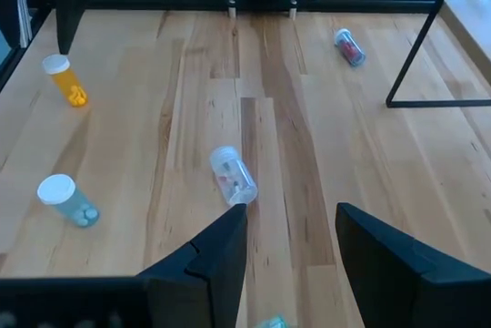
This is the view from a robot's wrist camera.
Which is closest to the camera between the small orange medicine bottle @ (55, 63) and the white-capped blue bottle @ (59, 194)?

white-capped blue bottle

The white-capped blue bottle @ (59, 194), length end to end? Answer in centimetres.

6.2

